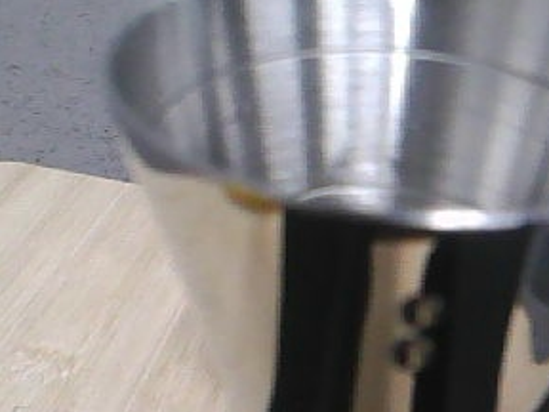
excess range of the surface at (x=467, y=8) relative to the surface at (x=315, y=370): 4.0 cm
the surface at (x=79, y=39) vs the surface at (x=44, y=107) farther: the surface at (x=79, y=39)
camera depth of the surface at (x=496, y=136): 11.3 cm
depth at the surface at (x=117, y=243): 32.8 cm
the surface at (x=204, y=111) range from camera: 10.6 cm
